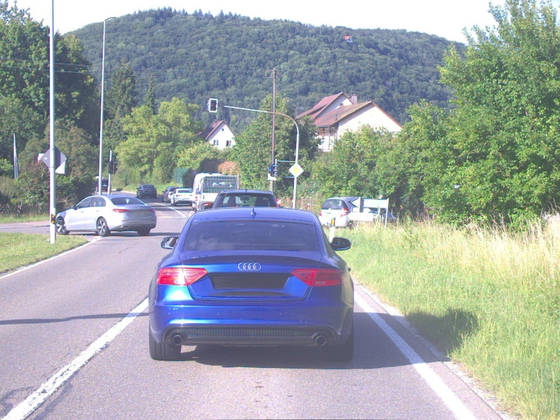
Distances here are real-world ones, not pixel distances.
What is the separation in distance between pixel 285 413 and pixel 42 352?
3.73 m

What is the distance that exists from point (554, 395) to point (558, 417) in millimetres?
602

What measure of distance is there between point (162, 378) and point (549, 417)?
11.1 ft

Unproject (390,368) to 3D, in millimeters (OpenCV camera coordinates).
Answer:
(977, 1388, 10579)

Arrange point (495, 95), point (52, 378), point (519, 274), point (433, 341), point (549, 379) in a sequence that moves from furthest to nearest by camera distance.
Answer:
point (495, 95) → point (519, 274) → point (433, 341) → point (52, 378) → point (549, 379)

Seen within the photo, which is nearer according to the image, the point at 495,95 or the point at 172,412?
the point at 172,412

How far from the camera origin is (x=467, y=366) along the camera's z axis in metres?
10.8

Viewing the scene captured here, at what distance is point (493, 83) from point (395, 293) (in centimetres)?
1427

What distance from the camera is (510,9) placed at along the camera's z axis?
1220 inches

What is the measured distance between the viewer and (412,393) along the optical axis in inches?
364

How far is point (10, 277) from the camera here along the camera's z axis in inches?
826

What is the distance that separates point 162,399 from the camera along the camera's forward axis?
8.87m

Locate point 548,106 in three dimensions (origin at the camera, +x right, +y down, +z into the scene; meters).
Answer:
(6.61, -2.54, 29.44)

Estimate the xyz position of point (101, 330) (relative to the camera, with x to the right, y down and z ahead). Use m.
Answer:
(-1.94, 1.31, 13.08)

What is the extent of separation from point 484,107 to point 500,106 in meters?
1.42

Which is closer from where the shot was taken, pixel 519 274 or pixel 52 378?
pixel 52 378

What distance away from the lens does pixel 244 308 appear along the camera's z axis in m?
9.69

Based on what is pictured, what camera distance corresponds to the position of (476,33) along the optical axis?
30898 mm

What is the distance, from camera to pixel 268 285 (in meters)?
9.78

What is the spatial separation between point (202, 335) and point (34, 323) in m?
4.54

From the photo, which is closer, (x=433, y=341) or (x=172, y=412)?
(x=172, y=412)

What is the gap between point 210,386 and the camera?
9.43 meters

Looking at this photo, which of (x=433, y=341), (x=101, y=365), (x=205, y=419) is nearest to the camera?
(x=205, y=419)
